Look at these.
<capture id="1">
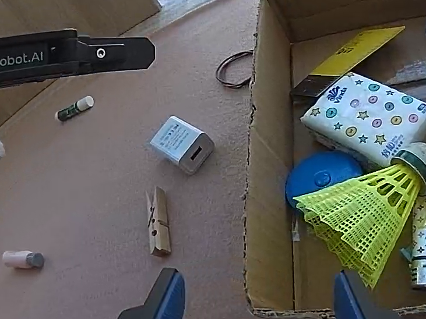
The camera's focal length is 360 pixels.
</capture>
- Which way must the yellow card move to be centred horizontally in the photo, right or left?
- left
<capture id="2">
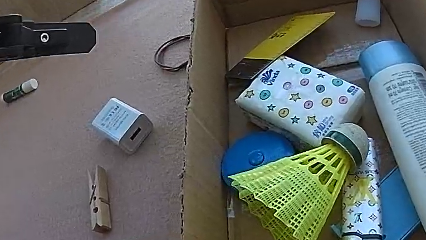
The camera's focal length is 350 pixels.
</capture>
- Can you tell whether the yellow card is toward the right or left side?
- right
